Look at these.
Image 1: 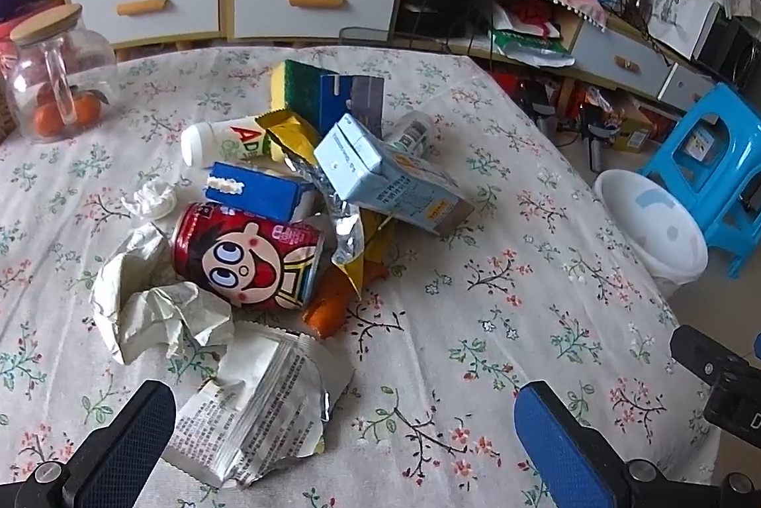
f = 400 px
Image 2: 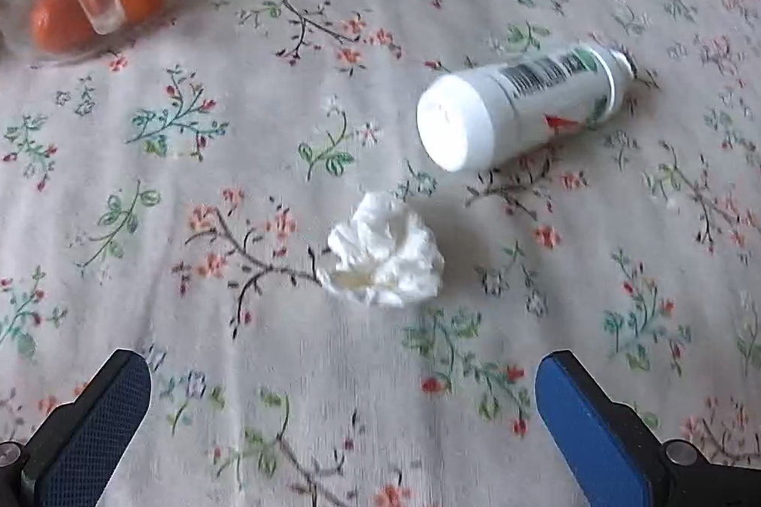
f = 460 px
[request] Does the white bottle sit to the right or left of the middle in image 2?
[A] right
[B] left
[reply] A
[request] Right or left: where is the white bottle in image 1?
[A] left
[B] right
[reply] A
